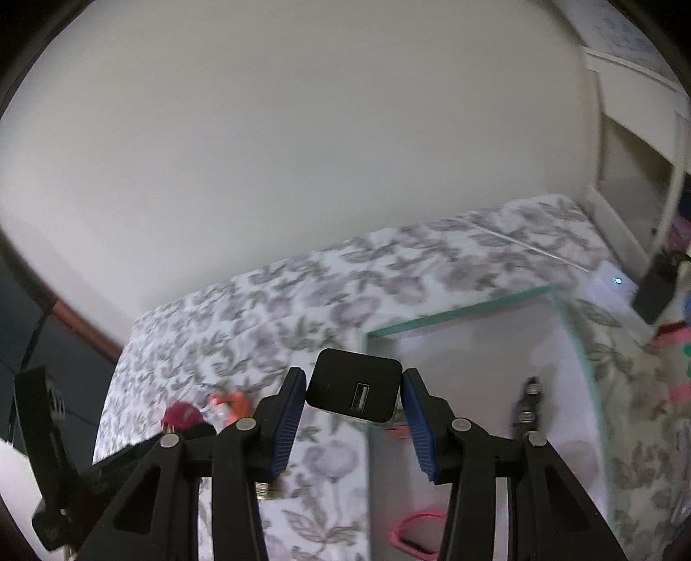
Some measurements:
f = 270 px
Pixel (328, 390) further away than pixel (421, 244)? Answer yes or no.
no

Depth of pixel (399, 147) from the viewer?
about 0.354 m

How far is pixel (293, 355) from me, looking through this camera?
about 0.371 m

Find the distance between pixel (213, 150) and the camera.
about 0.365 m

Find the distance between pixel (525, 263) and the camera.
about 0.302 m

How far does pixel (359, 178) lie from the point of view of this shot?
about 0.401 m

Can you estimate how far pixel (399, 147) is from pixel (359, 178)?
about 0.085 m

